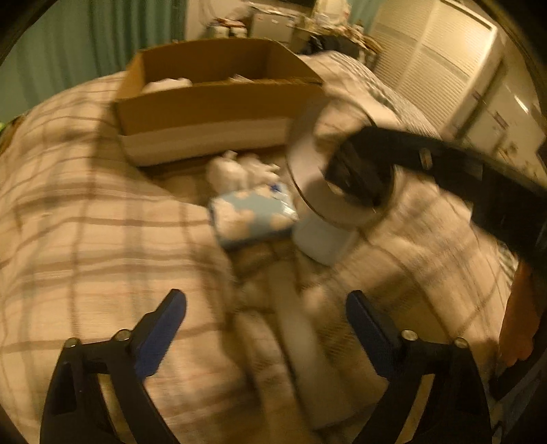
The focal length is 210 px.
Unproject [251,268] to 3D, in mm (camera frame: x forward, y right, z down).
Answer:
(175, -12, 29)

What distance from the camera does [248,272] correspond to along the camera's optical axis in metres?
0.172

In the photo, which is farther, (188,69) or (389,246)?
(188,69)

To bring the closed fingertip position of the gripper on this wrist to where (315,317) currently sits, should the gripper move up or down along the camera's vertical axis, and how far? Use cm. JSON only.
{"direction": "down", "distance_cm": 2.3}

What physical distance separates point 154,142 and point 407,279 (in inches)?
9.71

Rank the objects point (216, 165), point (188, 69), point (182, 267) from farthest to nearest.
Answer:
point (188, 69)
point (216, 165)
point (182, 267)

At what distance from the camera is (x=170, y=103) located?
145 millimetres

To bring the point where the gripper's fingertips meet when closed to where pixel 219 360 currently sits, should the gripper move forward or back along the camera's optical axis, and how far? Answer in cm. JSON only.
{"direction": "back", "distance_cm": 2.3}

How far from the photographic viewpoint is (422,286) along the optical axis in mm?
109

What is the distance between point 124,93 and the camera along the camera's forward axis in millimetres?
144

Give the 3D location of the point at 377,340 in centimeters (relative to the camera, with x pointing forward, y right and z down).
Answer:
(6.8, 4.5, 4.2)

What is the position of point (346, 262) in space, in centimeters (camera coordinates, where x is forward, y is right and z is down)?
(15.8, 6.4, 2.2)

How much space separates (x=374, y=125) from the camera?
75 millimetres

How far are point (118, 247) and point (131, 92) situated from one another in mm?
187

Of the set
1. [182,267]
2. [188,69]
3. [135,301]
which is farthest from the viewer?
[188,69]

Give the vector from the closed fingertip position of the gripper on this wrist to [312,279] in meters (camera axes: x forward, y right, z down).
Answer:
(0.028, 0.037, 0.001)

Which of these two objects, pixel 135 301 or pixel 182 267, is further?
pixel 182 267

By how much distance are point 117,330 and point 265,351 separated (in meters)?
0.090

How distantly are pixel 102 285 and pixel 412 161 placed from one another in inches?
6.76

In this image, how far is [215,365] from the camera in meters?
0.104

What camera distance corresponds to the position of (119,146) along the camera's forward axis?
0.642 feet

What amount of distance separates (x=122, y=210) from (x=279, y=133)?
0.188 m

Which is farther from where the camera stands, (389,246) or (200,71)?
(200,71)

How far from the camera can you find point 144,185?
0.621ft

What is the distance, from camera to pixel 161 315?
0.079 m

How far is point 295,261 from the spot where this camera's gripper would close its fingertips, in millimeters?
53

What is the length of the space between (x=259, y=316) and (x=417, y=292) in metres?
0.110
